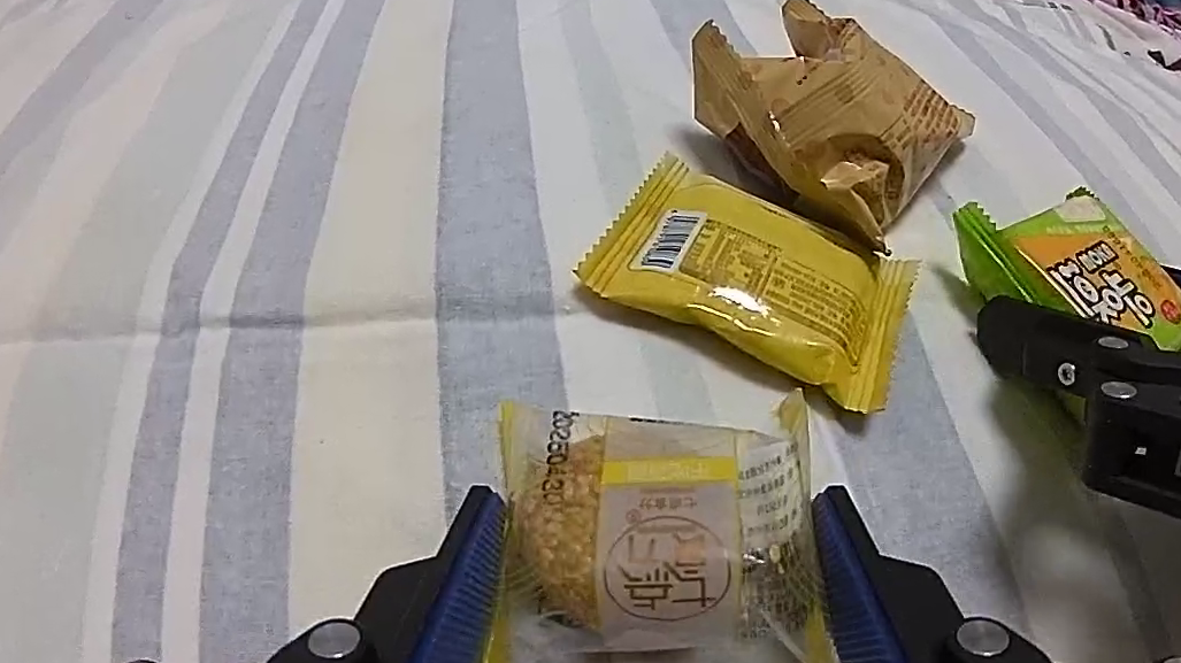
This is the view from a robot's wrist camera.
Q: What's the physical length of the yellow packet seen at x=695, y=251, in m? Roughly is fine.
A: I'd guess 0.07 meters.
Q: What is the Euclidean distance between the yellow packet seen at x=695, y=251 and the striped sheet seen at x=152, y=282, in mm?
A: About 139 millimeters.
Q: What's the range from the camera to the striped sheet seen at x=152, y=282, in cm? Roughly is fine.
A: Estimated at 15 centimeters.
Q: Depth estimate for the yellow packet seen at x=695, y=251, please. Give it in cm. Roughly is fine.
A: Roughly 17 centimeters.
